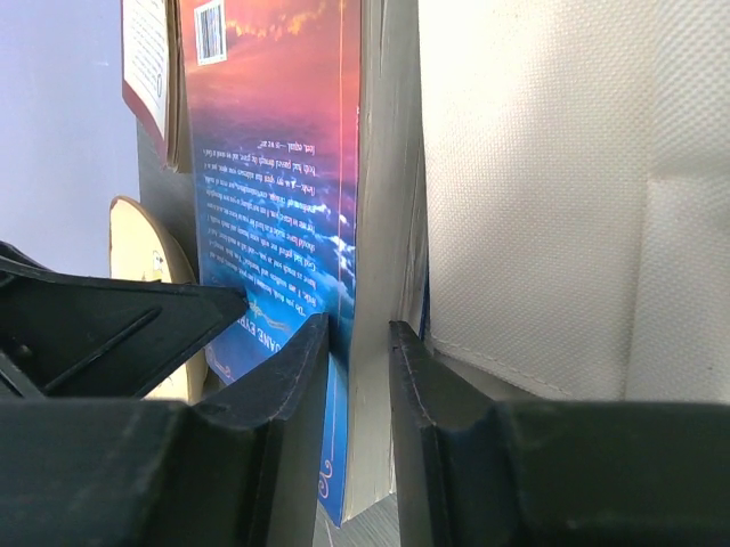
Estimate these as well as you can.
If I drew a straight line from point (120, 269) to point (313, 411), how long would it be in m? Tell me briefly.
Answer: Roughly 0.381 m in a straight line.
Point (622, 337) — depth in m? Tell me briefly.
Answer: Depth: 0.087 m.
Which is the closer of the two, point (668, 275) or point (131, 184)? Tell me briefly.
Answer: Point (668, 275) sits closer.
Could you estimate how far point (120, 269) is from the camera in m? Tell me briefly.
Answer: It's roughly 0.409 m from the lens.
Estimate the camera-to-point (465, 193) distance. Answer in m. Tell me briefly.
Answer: Maybe 0.101 m.
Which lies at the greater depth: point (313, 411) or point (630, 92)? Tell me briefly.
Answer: point (313, 411)
